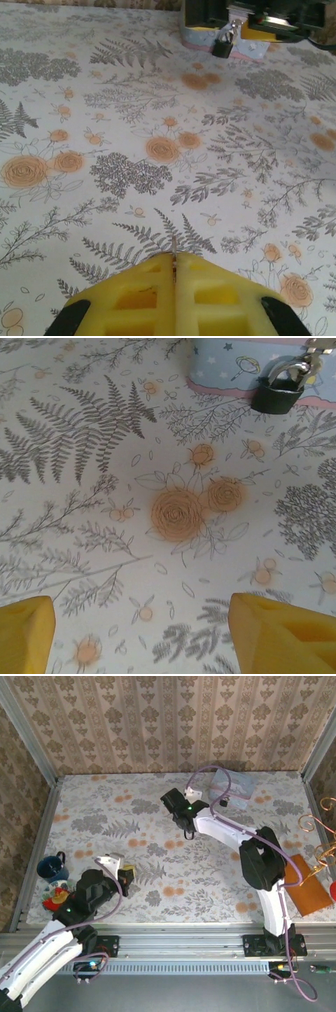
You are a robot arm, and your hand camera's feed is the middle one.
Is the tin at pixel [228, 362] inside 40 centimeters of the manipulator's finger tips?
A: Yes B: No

A: Yes

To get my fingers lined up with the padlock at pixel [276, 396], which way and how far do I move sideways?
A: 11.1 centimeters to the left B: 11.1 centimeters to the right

B: 11.1 centimeters to the right

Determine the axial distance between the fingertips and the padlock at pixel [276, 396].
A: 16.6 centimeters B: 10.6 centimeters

A: 16.6 centimeters

